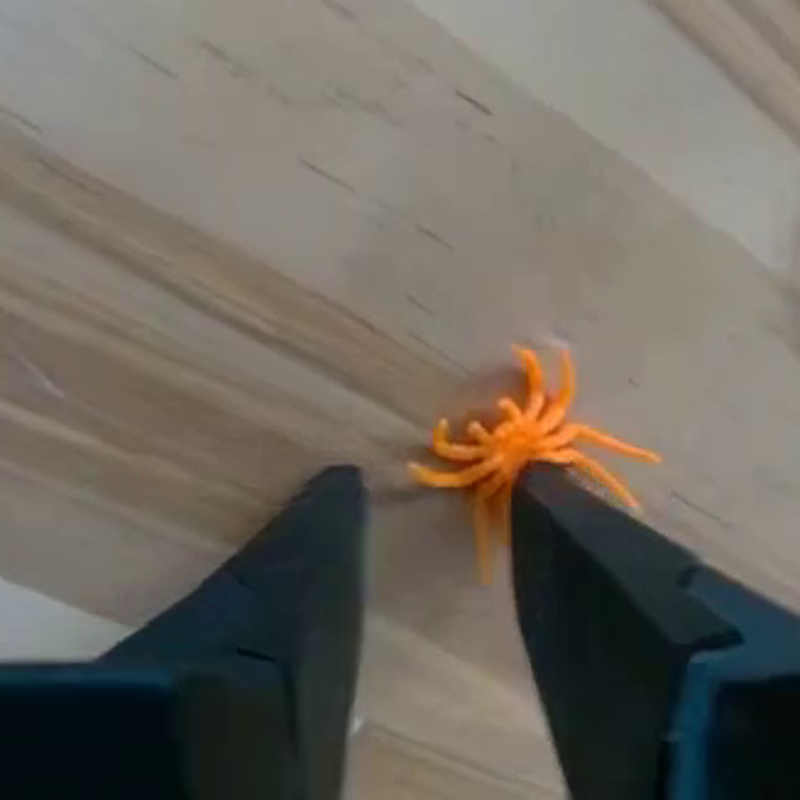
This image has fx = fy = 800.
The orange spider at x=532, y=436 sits 1.6 cm from the gripper's fingertips.
